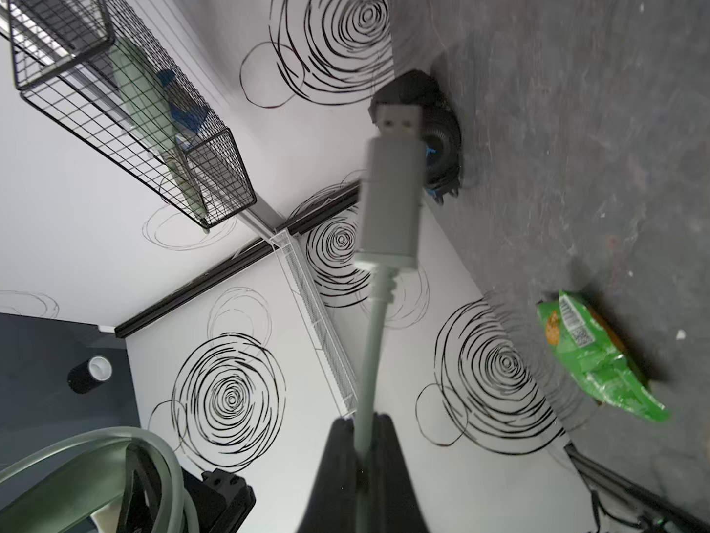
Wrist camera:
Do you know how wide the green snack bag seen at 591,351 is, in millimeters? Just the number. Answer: 60
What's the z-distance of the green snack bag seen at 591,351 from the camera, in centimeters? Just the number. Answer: 32.6
